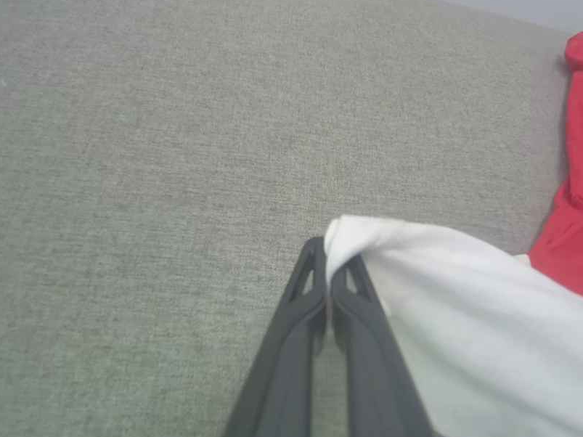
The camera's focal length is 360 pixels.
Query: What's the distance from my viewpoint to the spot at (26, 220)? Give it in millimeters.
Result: about 160 mm
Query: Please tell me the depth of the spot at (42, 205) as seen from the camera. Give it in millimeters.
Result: about 164 mm
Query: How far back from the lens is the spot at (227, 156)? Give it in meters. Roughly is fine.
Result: about 0.19 m
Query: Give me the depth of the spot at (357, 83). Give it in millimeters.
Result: about 231 mm
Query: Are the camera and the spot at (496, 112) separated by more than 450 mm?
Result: nope
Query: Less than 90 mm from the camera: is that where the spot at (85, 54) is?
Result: nope
